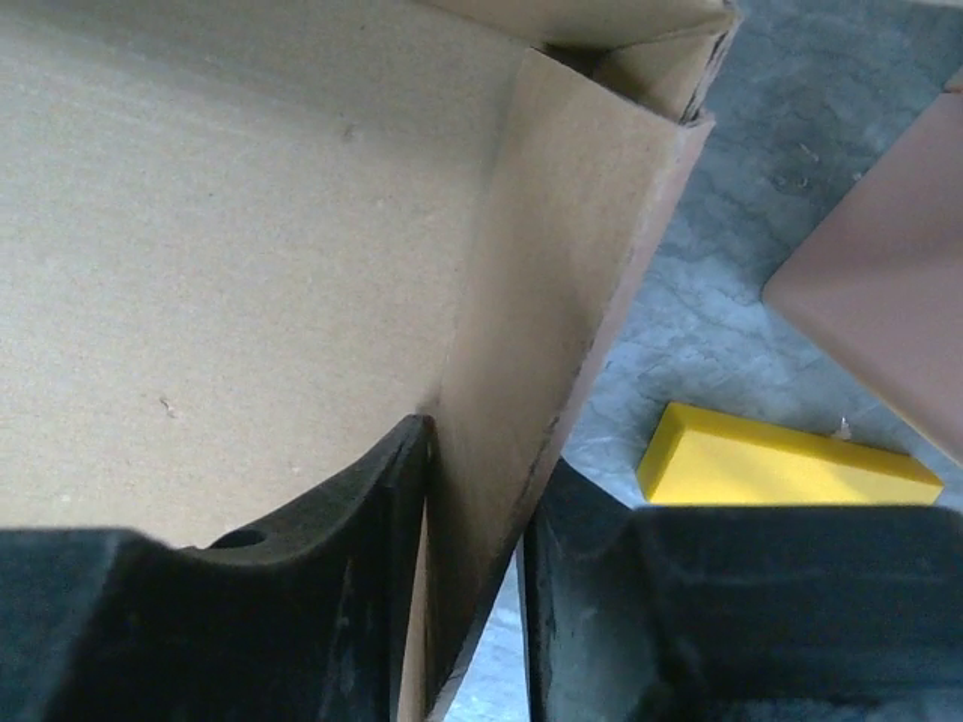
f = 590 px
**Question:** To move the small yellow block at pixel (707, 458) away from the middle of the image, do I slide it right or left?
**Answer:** right

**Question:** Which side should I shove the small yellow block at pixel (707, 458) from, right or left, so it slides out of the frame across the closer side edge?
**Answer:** left

